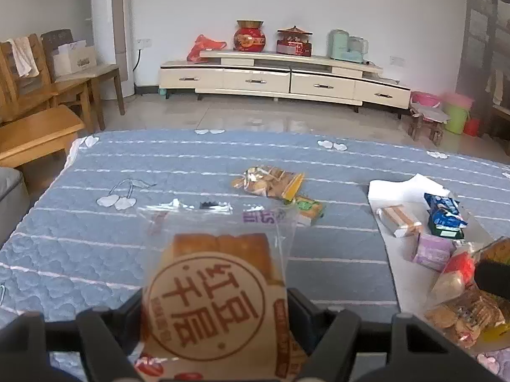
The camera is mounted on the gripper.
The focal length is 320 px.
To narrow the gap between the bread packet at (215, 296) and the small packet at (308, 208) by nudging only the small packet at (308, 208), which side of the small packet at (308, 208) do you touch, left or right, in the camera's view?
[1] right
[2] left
1
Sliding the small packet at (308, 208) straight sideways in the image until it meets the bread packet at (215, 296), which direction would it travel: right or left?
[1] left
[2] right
1
